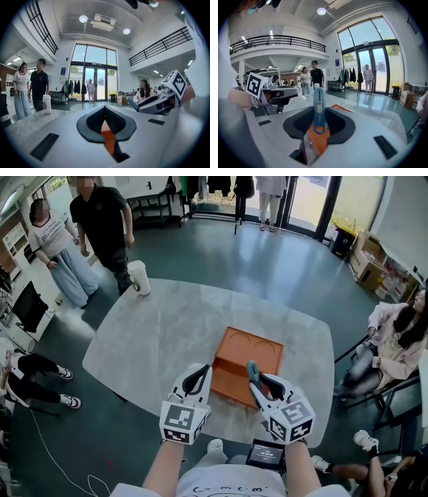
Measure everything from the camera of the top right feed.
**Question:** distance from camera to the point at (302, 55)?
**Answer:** 2.29 m.

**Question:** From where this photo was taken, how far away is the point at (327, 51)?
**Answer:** 3.43 m.

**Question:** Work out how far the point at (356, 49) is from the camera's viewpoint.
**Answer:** 2.10 m.

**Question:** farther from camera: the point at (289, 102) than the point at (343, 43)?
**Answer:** No.

